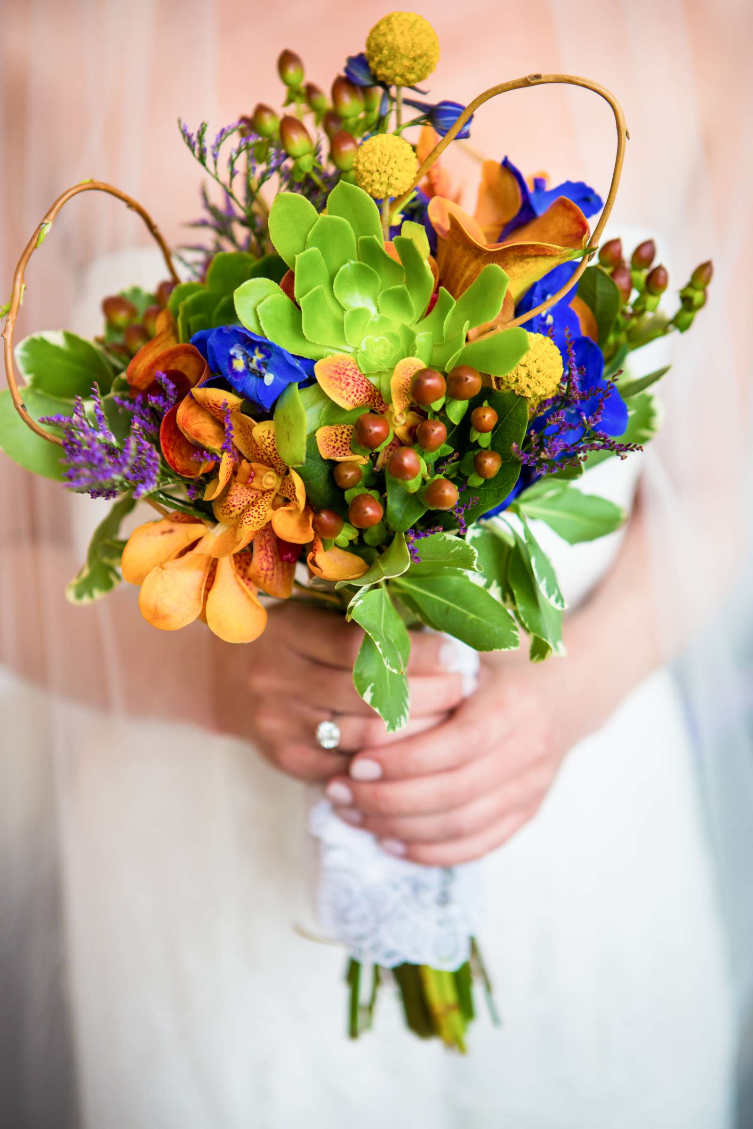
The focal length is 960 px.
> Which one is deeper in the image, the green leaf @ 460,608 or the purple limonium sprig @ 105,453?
The green leaf.
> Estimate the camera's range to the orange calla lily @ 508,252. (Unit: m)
~0.357 m.
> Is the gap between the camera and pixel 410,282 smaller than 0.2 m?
No.
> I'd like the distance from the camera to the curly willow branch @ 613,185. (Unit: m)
~0.355 m.
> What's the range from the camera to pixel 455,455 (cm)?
~38.2 cm.
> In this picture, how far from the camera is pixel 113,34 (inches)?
~24.1 in.
